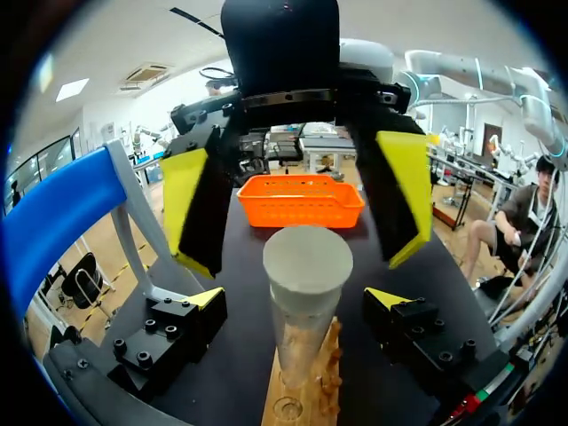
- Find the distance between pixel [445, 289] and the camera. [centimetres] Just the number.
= 25.6
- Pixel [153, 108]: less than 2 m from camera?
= No
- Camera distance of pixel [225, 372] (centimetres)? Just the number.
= 17.6
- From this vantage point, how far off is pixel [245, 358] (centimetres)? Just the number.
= 19.7
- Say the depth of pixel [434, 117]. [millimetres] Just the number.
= 3533
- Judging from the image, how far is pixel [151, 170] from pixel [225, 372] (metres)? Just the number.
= 5.267
